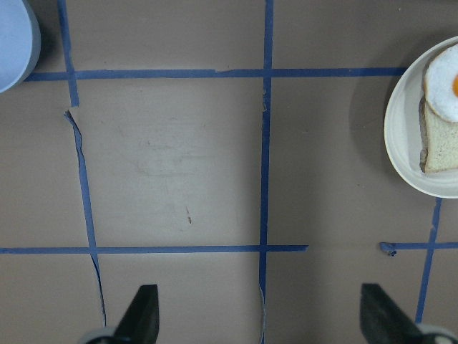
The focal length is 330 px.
Euclidean distance to the bread @ (439, 132) from fingertips: 36.2 centimetres
the plate @ (403, 139) from fingertips, gripper axes: right 20.3 centimetres, up 7.1 centimetres, forward 27.0 centimetres
the egg @ (441, 77) left-right relation to gripper: right
